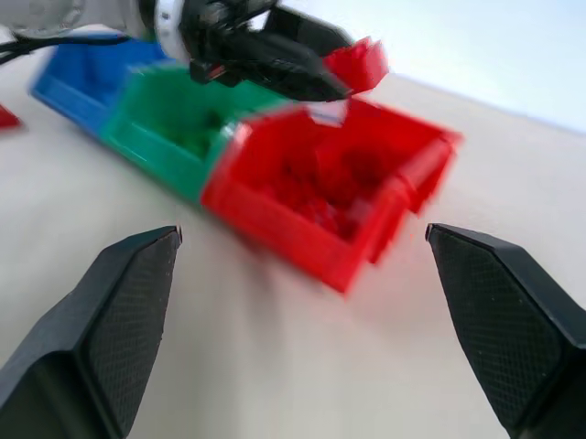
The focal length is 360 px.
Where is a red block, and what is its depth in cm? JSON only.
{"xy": [291, 183], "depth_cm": 30.1}
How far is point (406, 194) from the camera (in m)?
0.22
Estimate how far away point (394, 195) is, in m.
0.21
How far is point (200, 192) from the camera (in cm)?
25.8
